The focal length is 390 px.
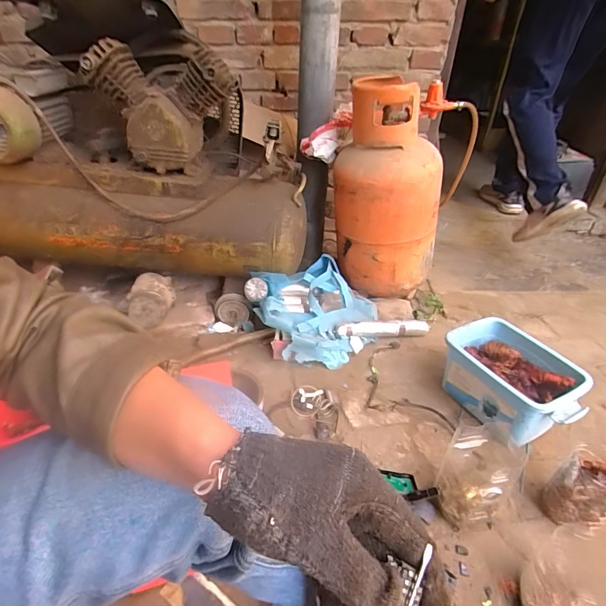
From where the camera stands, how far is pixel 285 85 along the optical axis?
51.43 inches

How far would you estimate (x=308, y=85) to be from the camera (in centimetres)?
114.3

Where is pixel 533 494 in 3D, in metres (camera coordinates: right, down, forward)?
(0.436, 0.363, 0.741)

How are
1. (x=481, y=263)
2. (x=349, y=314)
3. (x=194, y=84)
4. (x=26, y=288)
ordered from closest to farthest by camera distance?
1. (x=26, y=288)
2. (x=194, y=84)
3. (x=349, y=314)
4. (x=481, y=263)

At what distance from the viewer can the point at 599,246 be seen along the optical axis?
4.937 ft

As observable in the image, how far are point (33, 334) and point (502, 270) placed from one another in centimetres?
146.8

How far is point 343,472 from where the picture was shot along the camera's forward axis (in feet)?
0.719

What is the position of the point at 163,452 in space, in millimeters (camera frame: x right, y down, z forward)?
(-86, 92, 241)

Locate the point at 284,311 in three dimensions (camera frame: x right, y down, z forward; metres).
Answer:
(-0.051, 0.022, 1.072)

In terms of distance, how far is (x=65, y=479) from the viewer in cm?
29.4

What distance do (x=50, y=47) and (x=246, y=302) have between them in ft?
2.685

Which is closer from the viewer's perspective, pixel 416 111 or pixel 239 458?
pixel 239 458

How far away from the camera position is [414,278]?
116.6cm

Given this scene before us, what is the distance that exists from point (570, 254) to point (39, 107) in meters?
1.770

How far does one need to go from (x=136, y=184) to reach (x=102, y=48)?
30.2 cm

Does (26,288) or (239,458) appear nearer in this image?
(239,458)

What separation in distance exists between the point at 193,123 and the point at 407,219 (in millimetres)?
617

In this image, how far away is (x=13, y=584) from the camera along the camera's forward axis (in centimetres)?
28.9

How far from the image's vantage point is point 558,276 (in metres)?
1.370

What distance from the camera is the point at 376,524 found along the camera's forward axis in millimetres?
218

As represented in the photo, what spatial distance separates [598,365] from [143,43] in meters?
1.426

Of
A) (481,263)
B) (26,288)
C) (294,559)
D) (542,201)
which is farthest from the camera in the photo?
(481,263)
